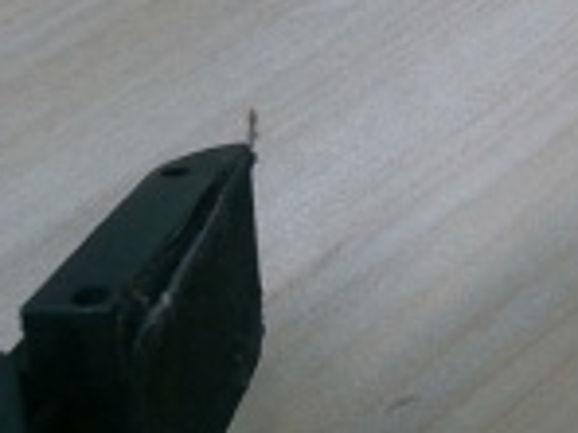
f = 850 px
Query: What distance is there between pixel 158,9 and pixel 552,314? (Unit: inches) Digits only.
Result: 3.1
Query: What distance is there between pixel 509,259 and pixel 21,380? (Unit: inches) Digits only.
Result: 3.0
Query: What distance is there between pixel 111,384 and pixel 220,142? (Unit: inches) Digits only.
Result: 2.7
